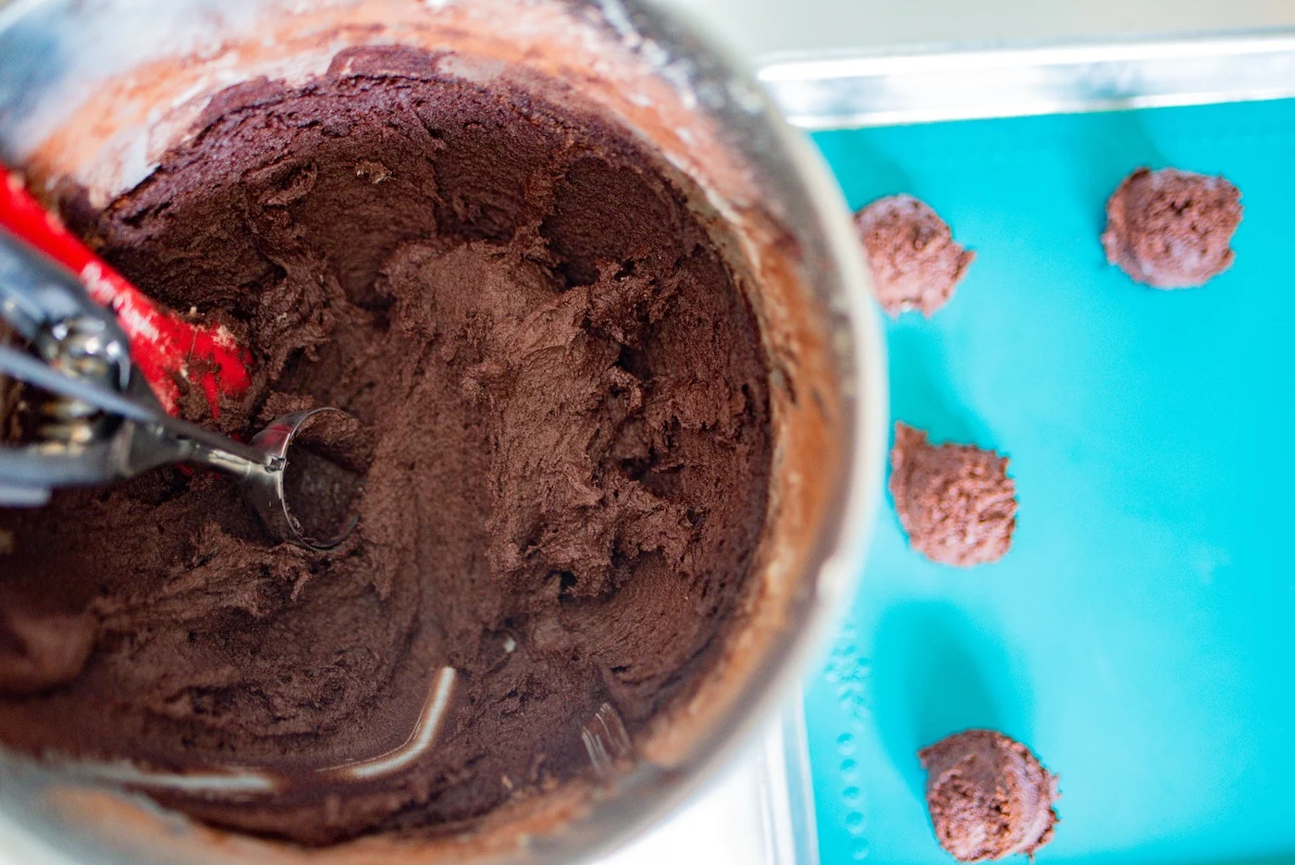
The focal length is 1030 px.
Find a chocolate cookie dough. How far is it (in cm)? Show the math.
Pixel: (952, 499)
Endpoints: (895, 425), (1004, 554)
Apparent span = sqrt((1004 - 895)^2 + (554 - 425)^2) = 169 px
Real span: about 4.7 cm
Distance from the camera = focal length * real span / apparent span = 1030 * 4.7 / 169 = 28.6 cm
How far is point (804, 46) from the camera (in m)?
0.30
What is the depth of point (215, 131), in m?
0.23
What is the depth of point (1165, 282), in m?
0.30
